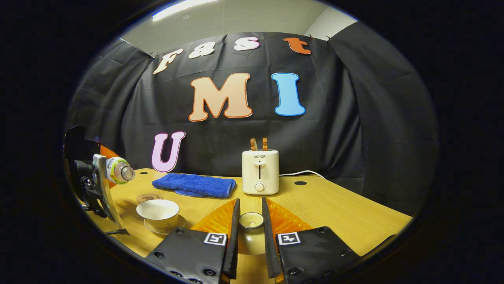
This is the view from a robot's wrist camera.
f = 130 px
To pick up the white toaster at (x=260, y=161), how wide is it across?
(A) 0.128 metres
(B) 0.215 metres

A

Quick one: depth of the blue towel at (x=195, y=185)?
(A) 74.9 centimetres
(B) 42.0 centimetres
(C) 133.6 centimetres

B

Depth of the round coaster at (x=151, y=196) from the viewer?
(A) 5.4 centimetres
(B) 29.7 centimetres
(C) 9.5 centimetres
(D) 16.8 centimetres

B

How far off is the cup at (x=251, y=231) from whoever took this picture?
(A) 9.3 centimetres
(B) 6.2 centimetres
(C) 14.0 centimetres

A

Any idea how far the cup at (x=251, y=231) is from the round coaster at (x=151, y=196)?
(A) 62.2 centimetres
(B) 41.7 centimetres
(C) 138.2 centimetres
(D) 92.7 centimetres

B

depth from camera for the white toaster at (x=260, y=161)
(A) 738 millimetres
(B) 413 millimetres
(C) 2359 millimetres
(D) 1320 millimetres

B

